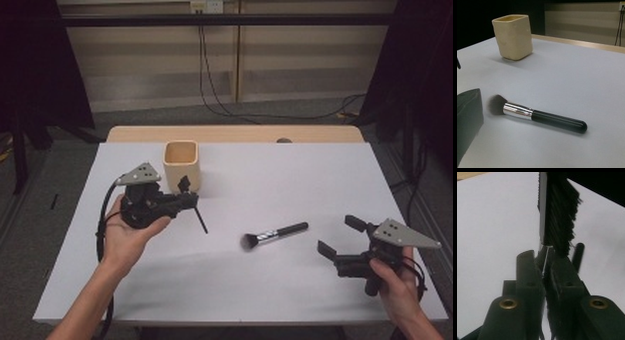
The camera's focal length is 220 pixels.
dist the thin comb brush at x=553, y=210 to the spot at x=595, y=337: 4.5cm
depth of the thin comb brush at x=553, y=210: 8.2cm
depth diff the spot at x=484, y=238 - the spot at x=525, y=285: 26.8cm
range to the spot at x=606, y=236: 44.8cm
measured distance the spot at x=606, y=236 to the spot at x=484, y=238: 24.1cm
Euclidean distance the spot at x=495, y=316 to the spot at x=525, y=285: 1.8cm
